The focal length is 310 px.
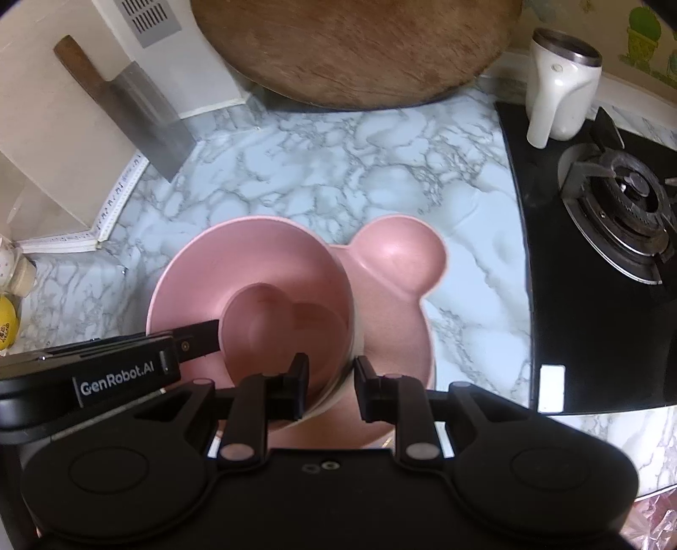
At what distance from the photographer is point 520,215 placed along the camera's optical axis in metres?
0.283

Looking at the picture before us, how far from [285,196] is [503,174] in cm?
25.8

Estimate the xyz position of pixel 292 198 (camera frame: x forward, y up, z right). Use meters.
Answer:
(0.355, 0.105, -0.046)

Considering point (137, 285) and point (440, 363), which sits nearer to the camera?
point (440, 363)

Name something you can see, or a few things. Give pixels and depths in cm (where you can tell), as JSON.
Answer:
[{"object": "plate", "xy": [398, 271], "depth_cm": 24.0}, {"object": "cleaver", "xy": [139, 114], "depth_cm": 34.5}, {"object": "black gas stove", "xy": [614, 220]}, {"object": "white mug", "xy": [559, 85], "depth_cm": 21.0}]

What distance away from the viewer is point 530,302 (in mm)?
244

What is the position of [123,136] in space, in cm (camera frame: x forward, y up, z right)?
(34.8, 22.2, -30.6)

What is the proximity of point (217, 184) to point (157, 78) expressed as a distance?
218 millimetres

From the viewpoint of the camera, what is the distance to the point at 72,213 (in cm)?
29.3

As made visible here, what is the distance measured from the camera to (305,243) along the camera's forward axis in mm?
151

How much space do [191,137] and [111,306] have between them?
0.998ft

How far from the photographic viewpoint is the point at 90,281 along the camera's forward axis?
397 mm

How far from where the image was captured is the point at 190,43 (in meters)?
0.299

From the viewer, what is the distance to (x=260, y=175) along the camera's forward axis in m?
0.386

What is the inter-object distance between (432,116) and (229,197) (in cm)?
29.2

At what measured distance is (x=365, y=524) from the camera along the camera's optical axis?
1.56 inches

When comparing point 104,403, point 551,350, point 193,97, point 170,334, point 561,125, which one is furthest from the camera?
point 193,97

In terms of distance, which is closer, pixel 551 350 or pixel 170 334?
pixel 170 334
